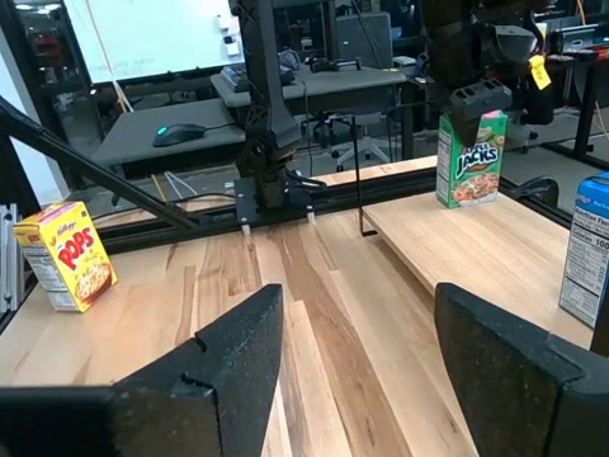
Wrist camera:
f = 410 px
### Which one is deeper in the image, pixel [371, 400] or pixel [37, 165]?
pixel [37, 165]

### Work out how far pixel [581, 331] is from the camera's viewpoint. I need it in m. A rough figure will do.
0.33

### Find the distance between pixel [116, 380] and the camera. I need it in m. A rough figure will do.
0.42

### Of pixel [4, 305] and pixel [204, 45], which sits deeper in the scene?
pixel [204, 45]

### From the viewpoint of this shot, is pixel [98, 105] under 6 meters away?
Yep

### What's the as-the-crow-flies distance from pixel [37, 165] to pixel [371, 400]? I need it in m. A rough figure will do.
3.56

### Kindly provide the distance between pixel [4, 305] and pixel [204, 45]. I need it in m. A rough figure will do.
2.91

